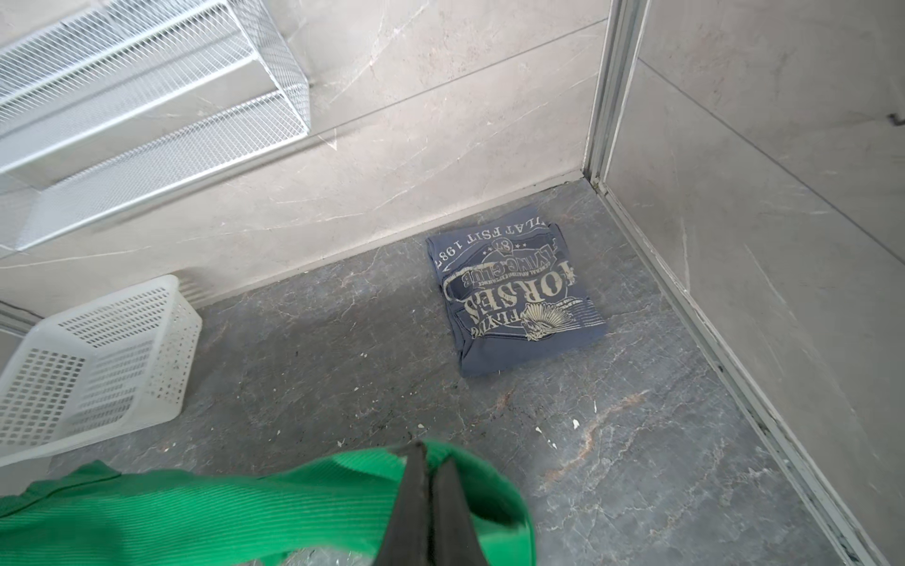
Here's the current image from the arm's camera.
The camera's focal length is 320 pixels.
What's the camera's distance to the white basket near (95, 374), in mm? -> 652
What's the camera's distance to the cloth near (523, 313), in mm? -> 466
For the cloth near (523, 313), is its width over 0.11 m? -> Yes.
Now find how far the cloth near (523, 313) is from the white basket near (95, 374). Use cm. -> 85.9
